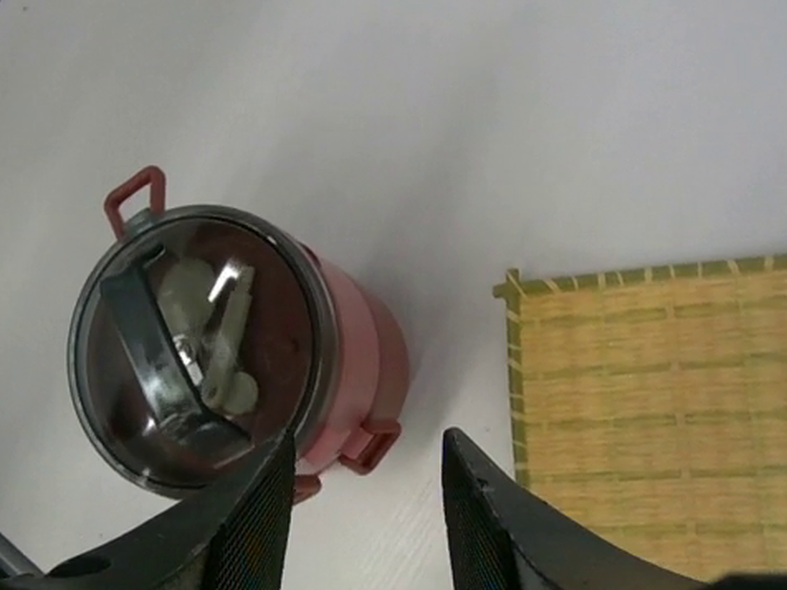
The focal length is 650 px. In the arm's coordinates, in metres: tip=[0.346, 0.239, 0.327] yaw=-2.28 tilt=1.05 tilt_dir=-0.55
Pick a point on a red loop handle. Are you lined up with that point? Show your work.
Red loop handle: at (151, 177)
Where the gripper would land if lowered vertically: (489, 446)
Offset right in the image ≈ -0.159 m
Offset up in the image ≈ 0.139 m
Image right, in the arm's axes = (cos(yaw), sin(yaw)) = (cos(-2.28), sin(-2.28)) = (-0.651, -0.759)
Image up, in the arm's axes = (-sin(yaw), cos(yaw)) = (0.759, -0.651)
Move = offset right * image right + offset up * image up = -0.159 * (-0.651, -0.759) + 0.139 * (0.759, -0.651) = (0.209, 0.030) m
Goal = tip + move = (0.346, 0.239) + (0.209, 0.030) = (0.555, 0.269) m
Distance to move = sqrt(0.209^2 + 0.030^2) = 0.211 m
Lined up (within 0.02 m)? 0.211 >= 0.02, so no
